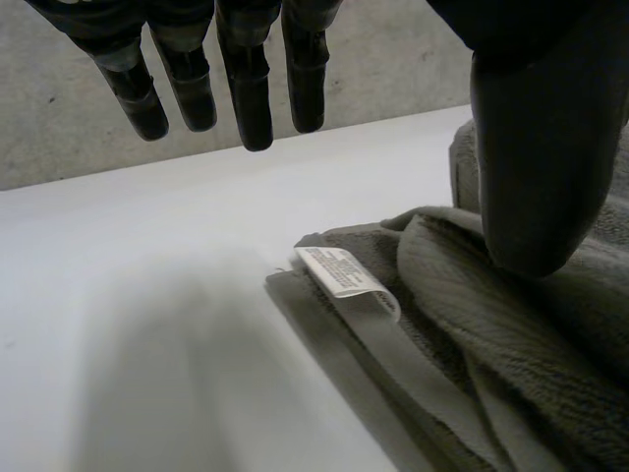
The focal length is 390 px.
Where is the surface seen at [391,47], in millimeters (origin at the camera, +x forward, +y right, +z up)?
(693, 138, 346)

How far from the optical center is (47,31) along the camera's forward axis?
457mm

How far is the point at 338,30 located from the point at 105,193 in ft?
1.465

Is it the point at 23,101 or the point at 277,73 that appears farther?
the point at 277,73

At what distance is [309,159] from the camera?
51.0 cm

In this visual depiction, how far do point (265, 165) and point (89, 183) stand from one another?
0.225 m

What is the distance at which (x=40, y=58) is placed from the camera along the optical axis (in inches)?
18.19

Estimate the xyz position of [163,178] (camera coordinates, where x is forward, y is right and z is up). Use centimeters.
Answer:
(47.9, -18.9, 7.6)

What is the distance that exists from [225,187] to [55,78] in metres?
0.271

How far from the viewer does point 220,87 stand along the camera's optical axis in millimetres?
575

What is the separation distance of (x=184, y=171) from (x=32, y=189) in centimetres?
19.1

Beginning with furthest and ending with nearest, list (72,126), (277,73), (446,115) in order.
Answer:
(446,115), (277,73), (72,126)

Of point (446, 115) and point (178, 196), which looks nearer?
point (178, 196)

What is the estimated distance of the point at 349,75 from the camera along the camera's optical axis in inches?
26.43

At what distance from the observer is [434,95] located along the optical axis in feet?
2.569

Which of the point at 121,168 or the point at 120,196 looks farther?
the point at 121,168

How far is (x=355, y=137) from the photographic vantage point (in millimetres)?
622

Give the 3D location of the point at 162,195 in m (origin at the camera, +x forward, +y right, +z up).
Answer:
(0.416, -0.165, 0.048)

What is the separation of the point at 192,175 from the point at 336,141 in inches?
9.34

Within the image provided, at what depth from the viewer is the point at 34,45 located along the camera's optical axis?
0.455m

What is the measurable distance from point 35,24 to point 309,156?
1.170 feet

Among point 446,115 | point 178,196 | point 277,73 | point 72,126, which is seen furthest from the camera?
point 446,115

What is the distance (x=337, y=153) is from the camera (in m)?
0.536
